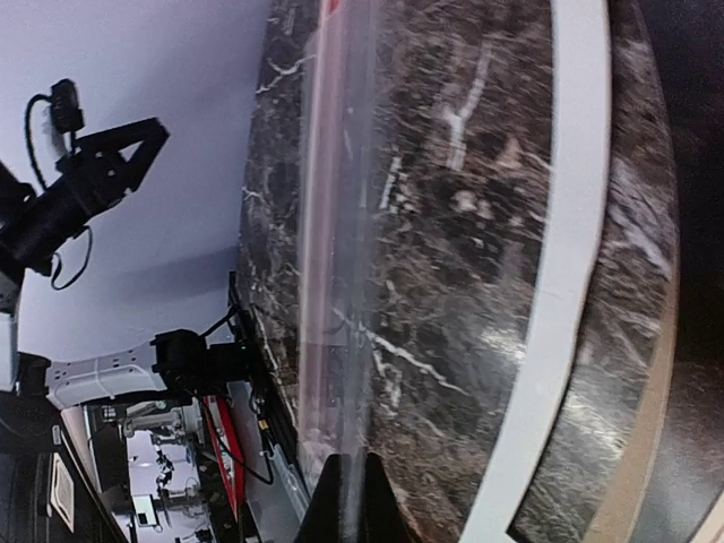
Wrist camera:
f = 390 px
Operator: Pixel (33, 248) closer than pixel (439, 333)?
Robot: no
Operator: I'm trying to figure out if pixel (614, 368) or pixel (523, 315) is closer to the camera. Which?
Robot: pixel (614, 368)
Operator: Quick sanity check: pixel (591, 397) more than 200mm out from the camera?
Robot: no
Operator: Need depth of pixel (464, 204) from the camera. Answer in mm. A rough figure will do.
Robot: 187mm
